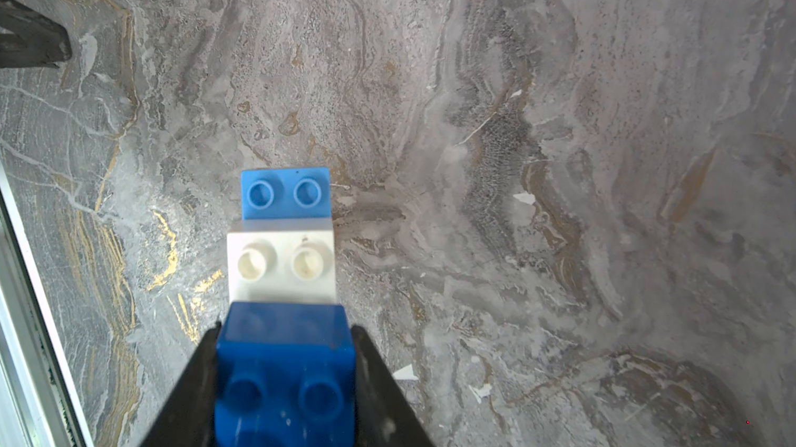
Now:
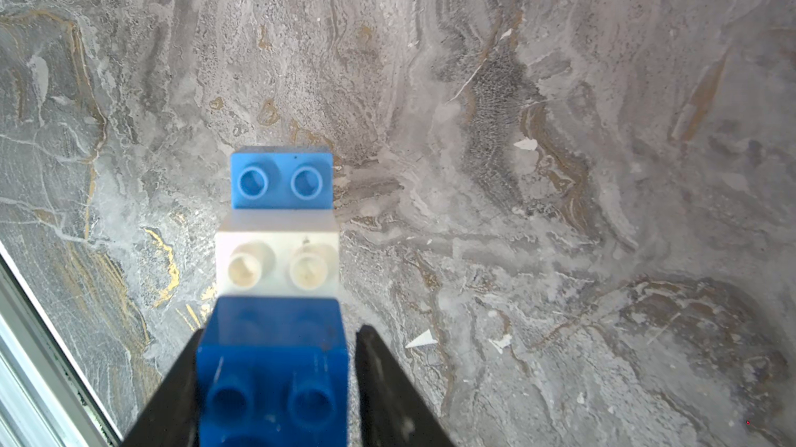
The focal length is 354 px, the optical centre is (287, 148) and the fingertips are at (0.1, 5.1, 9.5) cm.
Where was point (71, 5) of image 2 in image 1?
out of view
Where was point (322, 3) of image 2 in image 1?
[355, 36]
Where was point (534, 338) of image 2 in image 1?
[513, 393]
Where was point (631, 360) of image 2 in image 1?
[608, 435]
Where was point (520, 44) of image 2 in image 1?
[527, 105]
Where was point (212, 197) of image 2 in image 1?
[223, 193]
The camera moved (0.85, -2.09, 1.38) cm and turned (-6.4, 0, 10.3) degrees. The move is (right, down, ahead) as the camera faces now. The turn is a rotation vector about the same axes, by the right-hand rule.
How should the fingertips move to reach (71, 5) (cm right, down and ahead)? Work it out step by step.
Same point in image 1: out of view, so can't triangulate
Depth ≈ 22.6 cm
Right of the camera ≈ -13.8 cm
Down from the camera ≈ -8.5 cm
Offset = (right, down, depth) − fingertips = (-13.8, -8.5, 22.6) − (0.1, 5.1, 9.5) = (-13.9, -13.6, 13.1) cm
Between the fingers? no
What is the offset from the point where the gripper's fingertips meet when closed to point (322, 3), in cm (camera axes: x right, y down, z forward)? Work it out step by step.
Same point in image 1: (355, 36)
Lens distortion: small
Without the rotation = (355, 36) rotated by (6.4, 0, -10.3) degrees = (332, -20)
Parallax in y = -20 − 3 = -23 px
Pixels from centre = -20 − 148 = -168 px
Depth = (focal length × move down − pixels from centre × move ahead) / parallax = (354 × (-2.09) − (-168) × 1.38) / (-23) = (-739.86 − (-231.84)) / (-23) = -508.02 / (-23) = 22.1 cm
Right of the camera ≈ 2.2 cm
Down from the camera ≈ -8.4 cm
Offset = (right, down, depth) − fingertips = (2.2, -8.4, 22.1) − (0.1, 5.1, 9.5) = (2.1, -13.5, 12.6) cm
Between the fingers? no
